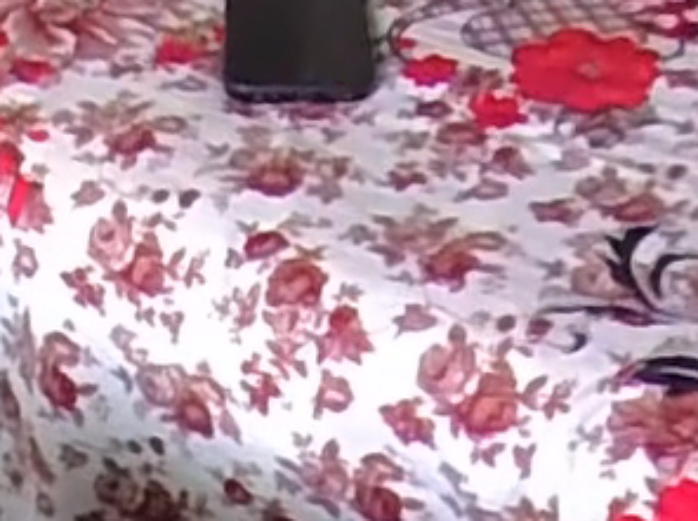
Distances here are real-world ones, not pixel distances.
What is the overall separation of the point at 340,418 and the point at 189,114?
0.606ft

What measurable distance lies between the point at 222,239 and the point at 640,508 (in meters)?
0.21

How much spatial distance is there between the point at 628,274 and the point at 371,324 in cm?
11.1

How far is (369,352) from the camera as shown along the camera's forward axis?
54.7 centimetres

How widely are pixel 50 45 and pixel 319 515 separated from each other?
28.1 cm

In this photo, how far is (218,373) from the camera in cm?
58.4

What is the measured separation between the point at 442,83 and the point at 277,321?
18.9cm

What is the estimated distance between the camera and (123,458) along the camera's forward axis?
656 mm

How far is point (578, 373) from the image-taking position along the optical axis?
0.52m

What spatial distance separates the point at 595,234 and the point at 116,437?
246mm

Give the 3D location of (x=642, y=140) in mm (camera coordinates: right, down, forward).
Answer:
(140, -58, 654)

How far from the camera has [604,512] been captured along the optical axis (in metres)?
0.51

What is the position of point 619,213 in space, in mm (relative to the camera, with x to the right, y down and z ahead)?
(119, -21, 605)

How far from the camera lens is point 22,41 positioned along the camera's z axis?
69.4 cm

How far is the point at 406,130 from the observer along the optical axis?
0.66 meters

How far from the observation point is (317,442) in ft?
1.88

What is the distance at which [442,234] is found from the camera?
0.59 meters

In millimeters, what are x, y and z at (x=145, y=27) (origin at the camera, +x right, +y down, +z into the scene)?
(-110, -126, 720)
